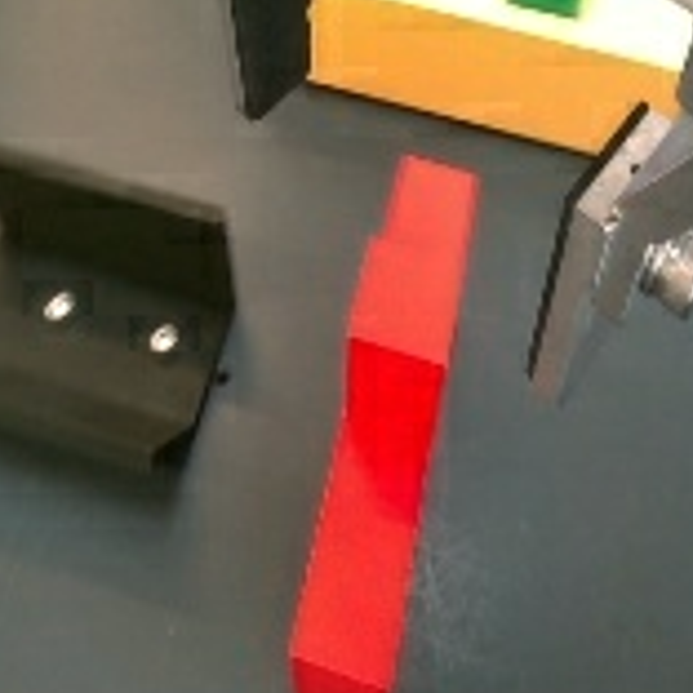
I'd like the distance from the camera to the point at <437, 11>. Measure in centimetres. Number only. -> 34.3
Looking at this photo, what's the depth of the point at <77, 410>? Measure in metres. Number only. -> 0.276
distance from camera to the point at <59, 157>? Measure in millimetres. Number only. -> 369
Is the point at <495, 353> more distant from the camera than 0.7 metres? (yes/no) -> No
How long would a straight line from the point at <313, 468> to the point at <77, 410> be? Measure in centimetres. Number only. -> 9.7
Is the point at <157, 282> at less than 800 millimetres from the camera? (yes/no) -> Yes
